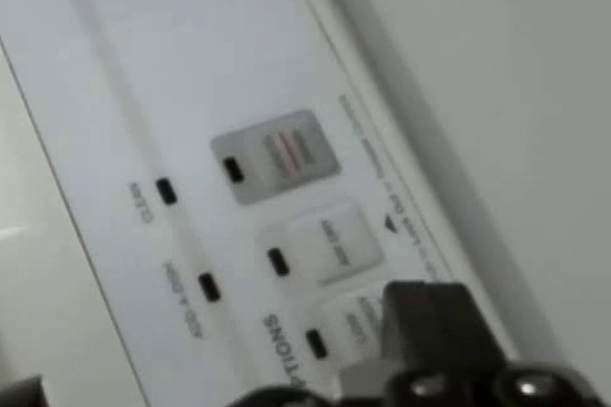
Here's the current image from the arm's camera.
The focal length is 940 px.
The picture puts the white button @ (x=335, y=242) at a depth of 194 mm.
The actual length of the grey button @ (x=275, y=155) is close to 24 mm.
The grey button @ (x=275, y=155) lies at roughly 199 mm from the camera.
